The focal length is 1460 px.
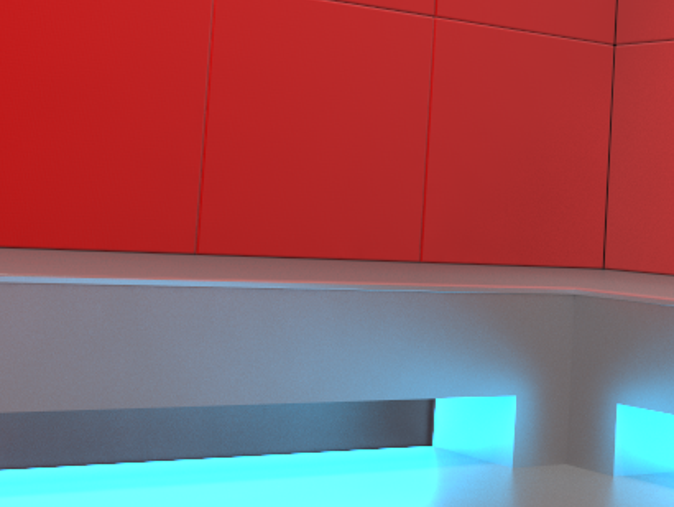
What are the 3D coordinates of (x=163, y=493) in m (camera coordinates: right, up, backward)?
(-0.20, -0.28, -1.78)

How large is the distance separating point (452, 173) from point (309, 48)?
42cm

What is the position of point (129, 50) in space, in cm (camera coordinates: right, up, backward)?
(-37, 36, -259)

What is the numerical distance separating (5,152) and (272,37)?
1.81 feet

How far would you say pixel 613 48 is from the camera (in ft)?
10.5

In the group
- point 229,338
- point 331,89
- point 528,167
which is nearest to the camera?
point 229,338

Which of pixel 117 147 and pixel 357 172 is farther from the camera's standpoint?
pixel 357 172

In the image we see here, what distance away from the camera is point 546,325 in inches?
82.4

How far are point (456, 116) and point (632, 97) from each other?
44cm

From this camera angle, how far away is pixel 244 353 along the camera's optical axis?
1.83 metres

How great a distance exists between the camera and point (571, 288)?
2113mm

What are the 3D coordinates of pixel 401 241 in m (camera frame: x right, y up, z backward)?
(0.13, 0.03, -2.92)

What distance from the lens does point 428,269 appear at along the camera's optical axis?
2.63 metres

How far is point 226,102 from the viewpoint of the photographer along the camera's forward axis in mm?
2697

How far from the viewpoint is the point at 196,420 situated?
79.9 inches

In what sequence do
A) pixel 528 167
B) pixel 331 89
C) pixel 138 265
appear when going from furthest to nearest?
1. pixel 528 167
2. pixel 331 89
3. pixel 138 265

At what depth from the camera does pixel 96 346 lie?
5.68 ft

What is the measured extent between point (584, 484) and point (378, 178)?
106 centimetres

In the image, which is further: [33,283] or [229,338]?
[229,338]

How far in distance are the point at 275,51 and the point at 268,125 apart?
0.46 feet

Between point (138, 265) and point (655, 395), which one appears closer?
point (655, 395)

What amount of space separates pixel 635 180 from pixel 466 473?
130cm

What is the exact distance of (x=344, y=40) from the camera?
2.82m
